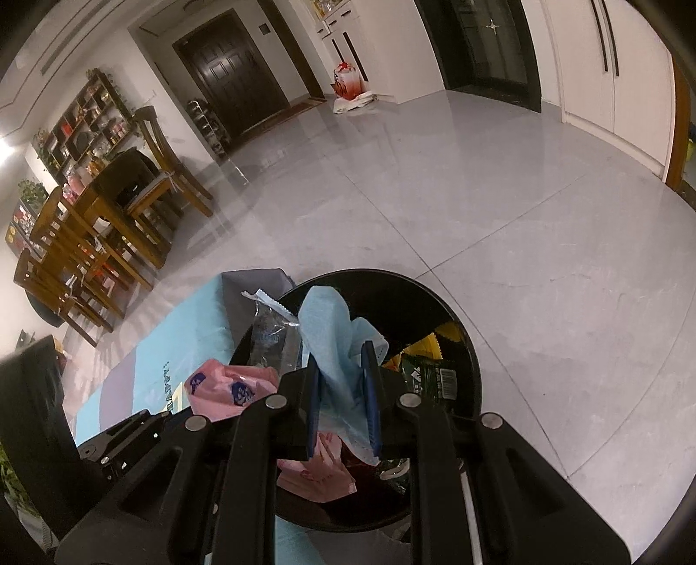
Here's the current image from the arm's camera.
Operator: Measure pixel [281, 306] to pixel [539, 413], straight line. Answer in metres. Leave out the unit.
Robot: 0.5
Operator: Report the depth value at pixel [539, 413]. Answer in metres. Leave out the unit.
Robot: 0.4
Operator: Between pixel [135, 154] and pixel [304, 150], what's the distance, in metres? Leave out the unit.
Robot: 1.5
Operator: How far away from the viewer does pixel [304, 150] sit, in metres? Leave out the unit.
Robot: 1.7
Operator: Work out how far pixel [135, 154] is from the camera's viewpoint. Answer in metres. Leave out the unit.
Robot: 1.5
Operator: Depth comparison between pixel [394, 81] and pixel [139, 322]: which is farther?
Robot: pixel [394, 81]
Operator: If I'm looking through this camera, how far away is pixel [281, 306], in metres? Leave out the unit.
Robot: 0.3
